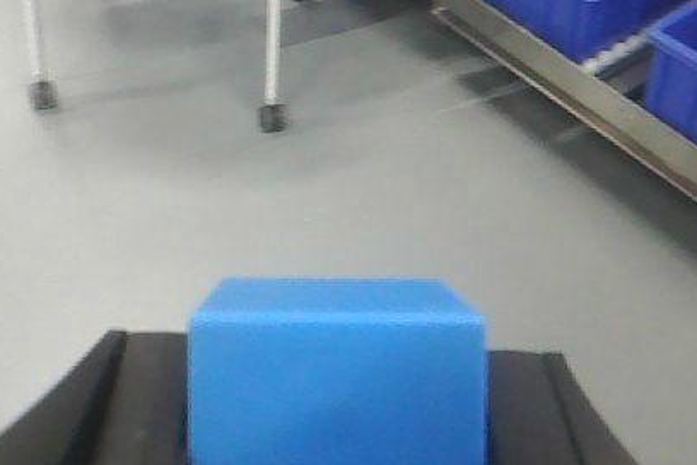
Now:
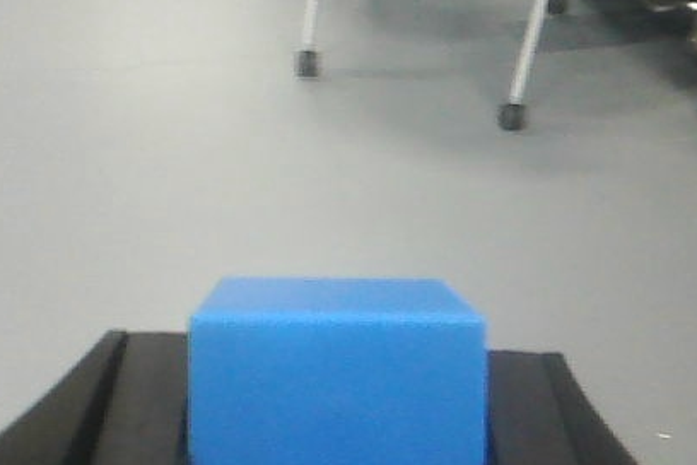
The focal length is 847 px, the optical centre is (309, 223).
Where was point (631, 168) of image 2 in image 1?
[395, 152]
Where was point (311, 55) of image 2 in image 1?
[45, 86]
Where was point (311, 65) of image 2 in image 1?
[47, 97]
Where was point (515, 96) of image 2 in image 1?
[269, 97]
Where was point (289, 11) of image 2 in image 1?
[16, 38]
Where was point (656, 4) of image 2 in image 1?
out of view
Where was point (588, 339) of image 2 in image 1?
hidden
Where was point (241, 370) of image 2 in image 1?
moved
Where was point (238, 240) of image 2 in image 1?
out of view
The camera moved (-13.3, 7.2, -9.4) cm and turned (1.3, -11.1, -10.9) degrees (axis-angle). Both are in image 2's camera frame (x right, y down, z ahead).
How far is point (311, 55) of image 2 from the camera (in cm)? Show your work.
Match in image 1: (45, 86)
Lens distortion: small
Corrected for the turn = (45, 86) rotated by (-1.3, 11.1, 10.9) degrees = (244, 80)
Shift in x = 244 - 311 = -67 px
Pixels from centre = 244 - 309 = -65 px
Depth = (focal length * move right - pixels from centre * move ahead) / shift = (847 * (-13.3) - (-65) * (-9.4)) / (-67) = (-11265.1 - 611) / (-67) = -11876.1 / (-67) = 177.3 cm
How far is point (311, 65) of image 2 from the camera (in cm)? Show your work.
Match in image 1: (47, 97)
Lens distortion: small
Corrected for the turn = (47, 97) rotated by (-1.3, 11.1, 10.9) degrees = (244, 91)
Shift in x = 244 - 311 = -67 px
Pixels from centre = 244 - 309 = -65 px
Depth = (focal length * move right - pixels from centre * move ahead) / shift = (847 * (-13.3) - (-65) * (-9.4)) / (-67) = (-11265.1 - 611) / (-67) = -11876.1 / (-67) = 177.3 cm
